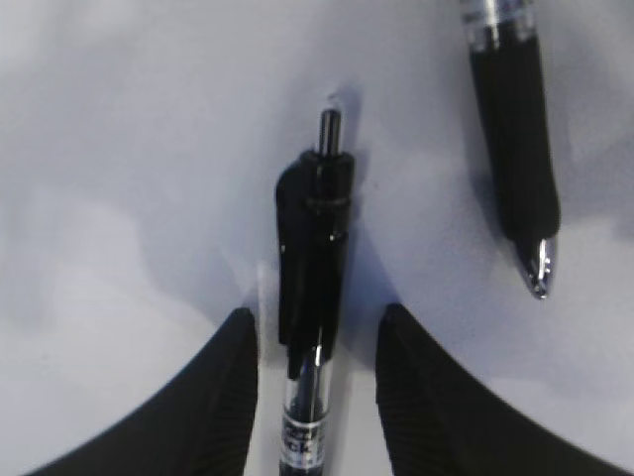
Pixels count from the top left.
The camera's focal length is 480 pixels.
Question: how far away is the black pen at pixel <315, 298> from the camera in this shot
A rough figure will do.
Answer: 11 centimetres

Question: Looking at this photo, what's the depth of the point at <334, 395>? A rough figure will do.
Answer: 13 centimetres

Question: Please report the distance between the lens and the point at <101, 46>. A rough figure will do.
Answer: 10 centimetres

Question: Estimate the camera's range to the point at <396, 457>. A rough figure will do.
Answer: 10 centimetres

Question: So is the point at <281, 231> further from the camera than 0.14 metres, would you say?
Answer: no

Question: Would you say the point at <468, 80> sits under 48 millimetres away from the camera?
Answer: no

